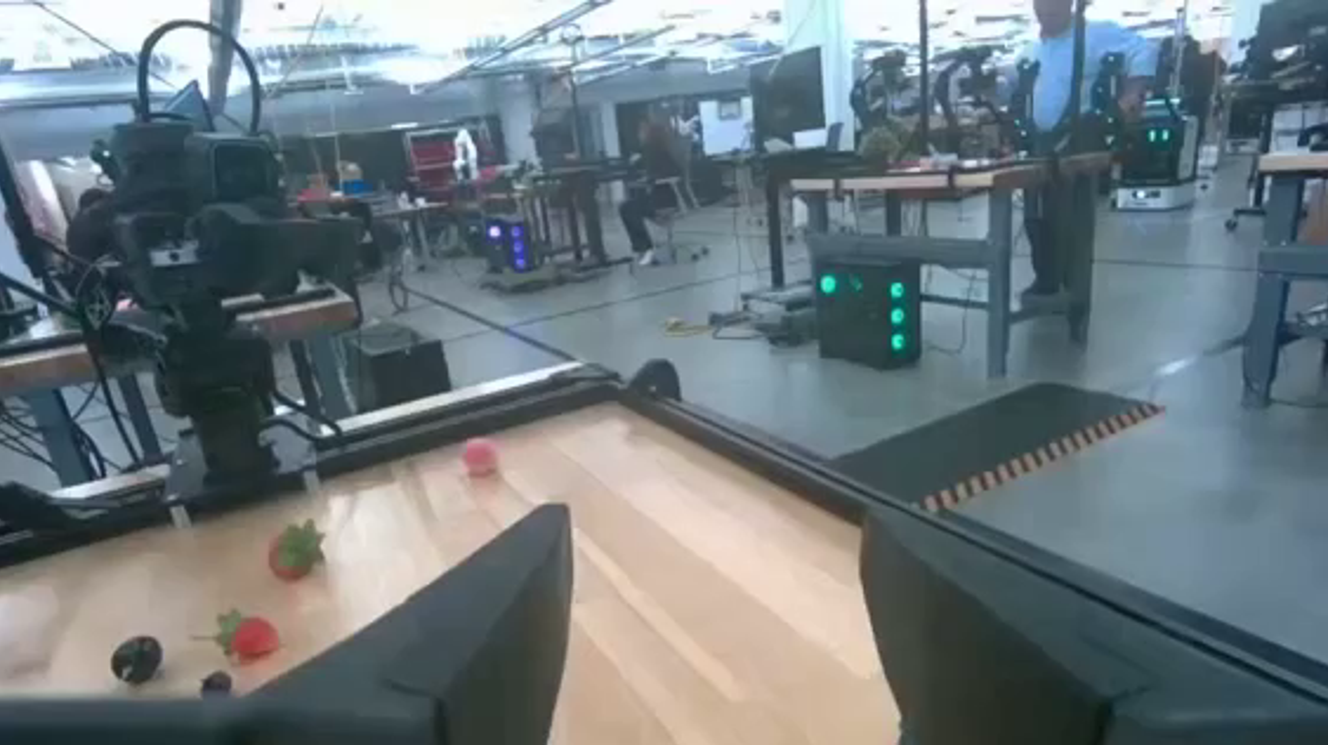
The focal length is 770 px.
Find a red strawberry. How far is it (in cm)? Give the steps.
Location: (248, 635)
Endpoints: (215, 636), (277, 636)
Size in the image = 277 − 215 = 62 px
Real size ≈ 3.4 cm
Distance = focal length × real size ÷ size in the image = 770 × 3.4 ÷ 62 = 42.2 cm
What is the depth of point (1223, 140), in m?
4.538
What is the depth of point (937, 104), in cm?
318.6
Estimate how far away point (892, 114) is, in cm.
323.5
